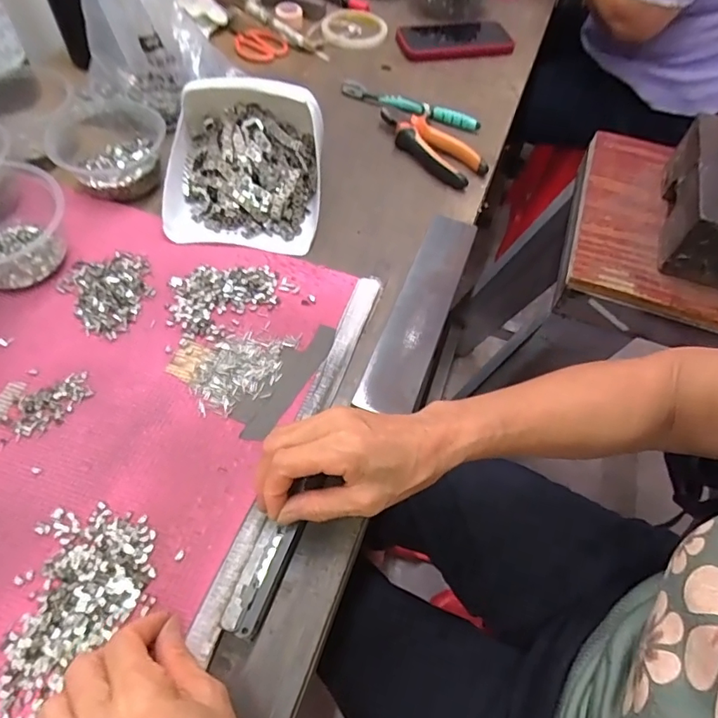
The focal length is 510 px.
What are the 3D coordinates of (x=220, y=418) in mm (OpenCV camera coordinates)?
(-109, 47, 400)

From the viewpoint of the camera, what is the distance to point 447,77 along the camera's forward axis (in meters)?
0.72

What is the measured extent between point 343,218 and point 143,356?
0.25 metres

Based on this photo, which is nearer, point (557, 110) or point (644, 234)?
point (644, 234)

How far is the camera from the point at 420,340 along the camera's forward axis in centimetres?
45.8

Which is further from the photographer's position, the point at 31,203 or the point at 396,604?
the point at 396,604

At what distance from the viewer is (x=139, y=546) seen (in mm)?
344

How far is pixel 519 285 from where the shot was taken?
3.305 feet

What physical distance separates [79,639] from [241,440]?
15.7cm

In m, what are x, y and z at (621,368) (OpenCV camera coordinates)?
(0.201, 0.008, 0.390)

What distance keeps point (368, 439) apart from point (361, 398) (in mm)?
116

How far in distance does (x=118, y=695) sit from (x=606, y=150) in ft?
2.60

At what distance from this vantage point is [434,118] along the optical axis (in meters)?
0.65

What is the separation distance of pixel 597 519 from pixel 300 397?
33.1 centimetres

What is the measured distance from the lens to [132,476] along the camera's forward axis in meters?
0.37

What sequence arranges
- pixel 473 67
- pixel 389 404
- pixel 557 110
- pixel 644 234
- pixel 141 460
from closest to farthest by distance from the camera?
pixel 141 460
pixel 389 404
pixel 644 234
pixel 473 67
pixel 557 110

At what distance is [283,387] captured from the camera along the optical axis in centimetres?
41.7

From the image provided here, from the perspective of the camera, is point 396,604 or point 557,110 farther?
point 557,110

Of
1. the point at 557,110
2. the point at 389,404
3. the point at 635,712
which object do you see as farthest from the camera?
the point at 557,110

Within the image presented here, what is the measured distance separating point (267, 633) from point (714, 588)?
264 mm

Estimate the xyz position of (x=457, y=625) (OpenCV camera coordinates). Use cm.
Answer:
(10.4, 28.2, 53.7)

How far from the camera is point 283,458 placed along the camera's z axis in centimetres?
31.3

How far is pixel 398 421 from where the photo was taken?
339 millimetres
